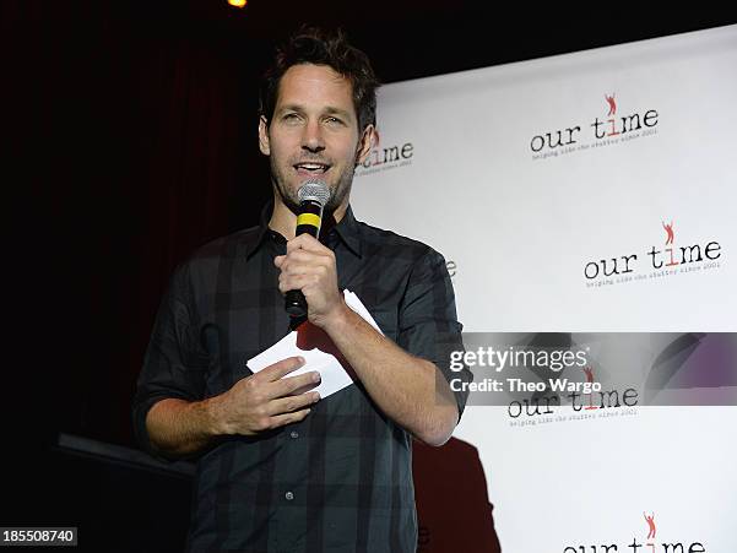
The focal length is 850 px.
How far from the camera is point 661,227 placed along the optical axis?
10.3 feet

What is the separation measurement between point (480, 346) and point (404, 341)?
5.59ft

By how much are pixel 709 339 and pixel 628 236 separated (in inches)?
18.8

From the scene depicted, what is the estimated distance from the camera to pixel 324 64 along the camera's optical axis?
5.81ft

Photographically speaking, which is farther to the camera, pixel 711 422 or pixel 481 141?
pixel 481 141

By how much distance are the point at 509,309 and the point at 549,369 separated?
0.28 meters

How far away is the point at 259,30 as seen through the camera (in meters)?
4.14

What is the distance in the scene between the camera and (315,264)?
126cm

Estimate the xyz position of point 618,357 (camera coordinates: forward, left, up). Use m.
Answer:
(3.07, -0.90, -0.29)

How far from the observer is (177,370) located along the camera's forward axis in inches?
64.2

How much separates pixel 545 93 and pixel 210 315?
2244 mm

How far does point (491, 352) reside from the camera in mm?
3239

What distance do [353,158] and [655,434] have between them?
1806mm

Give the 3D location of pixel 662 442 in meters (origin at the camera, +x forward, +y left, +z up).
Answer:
(2.95, -1.02, -0.57)

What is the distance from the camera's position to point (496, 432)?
3.17 m

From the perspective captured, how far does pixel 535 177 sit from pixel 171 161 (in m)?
1.67

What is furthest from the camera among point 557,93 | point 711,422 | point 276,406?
point 557,93

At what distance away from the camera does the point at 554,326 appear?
10.4 feet

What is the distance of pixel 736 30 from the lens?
324 centimetres

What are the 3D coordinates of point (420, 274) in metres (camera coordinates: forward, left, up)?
(1.67, -0.10, 0.00)

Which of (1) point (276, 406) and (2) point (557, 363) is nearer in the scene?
(1) point (276, 406)

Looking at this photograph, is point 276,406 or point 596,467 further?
point 596,467

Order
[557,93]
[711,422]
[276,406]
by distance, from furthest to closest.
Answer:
[557,93] > [711,422] > [276,406]
